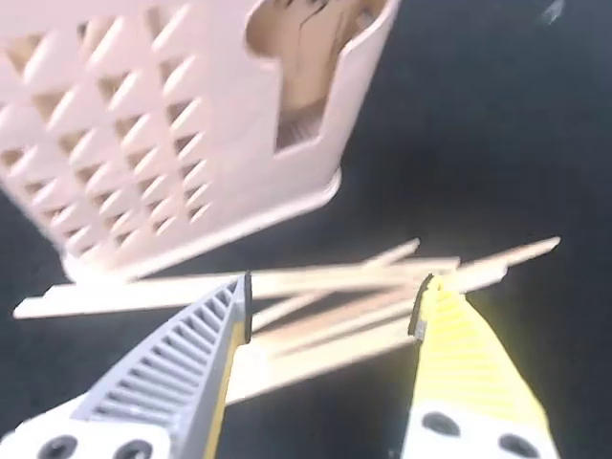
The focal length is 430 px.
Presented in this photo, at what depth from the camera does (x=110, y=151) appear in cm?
15.5

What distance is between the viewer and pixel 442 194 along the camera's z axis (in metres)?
0.276

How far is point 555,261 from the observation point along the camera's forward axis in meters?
0.257

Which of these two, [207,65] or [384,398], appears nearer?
[207,65]

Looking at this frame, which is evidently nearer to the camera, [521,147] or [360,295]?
[360,295]

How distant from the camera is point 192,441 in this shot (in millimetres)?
77

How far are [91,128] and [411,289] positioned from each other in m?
0.173

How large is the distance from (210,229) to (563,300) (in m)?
0.199

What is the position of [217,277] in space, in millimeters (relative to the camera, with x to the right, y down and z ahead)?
(-40, 28, 227)

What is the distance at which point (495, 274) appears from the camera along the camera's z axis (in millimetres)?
247

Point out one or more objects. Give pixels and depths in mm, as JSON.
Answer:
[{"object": "basket", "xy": [173, 125], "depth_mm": 158}]

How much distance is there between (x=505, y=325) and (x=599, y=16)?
14.11 inches

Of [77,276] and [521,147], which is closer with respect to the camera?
[77,276]

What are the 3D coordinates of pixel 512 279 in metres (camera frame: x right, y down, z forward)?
(0.123, 0.032, 0.247)

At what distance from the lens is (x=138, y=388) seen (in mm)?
84

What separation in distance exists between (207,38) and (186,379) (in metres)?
0.100

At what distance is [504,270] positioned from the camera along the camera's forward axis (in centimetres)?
25.0

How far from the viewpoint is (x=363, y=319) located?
22.3cm
